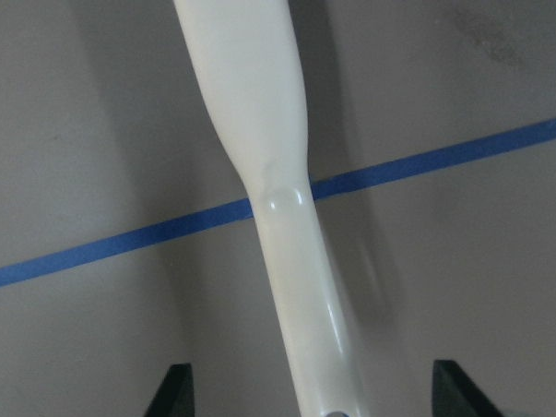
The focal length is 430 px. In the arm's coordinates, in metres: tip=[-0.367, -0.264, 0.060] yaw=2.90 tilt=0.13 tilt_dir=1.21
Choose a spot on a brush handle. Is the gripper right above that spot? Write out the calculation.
Brush handle: at (241, 41)
Spot straight below the gripper: (307, 351)
Gap right in the picture ≈ -0.027 m
Gap up in the picture ≈ 0.124 m
Picture right, in the arm's axes = (cos(yaw), sin(yaw)) = (cos(2.90), sin(2.90)) = (-0.971, 0.239)
Picture up, in the arm's axes = (-sin(yaw), cos(yaw)) = (-0.239, -0.971)
Move = gap right × picture right + gap up × picture up = -0.027 × (-0.971, 0.239) + 0.124 × (-0.239, -0.971) = (-0.003, -0.127) m
New position = tip + move = (-0.367, -0.264) + (-0.003, -0.127) = (-0.370, -0.391) m
Length of the move = √((-0.003)² + (-0.127)²) = 0.127 m
Lined up (within 0.02 m)? 0.127 ≥ 0.02, so no
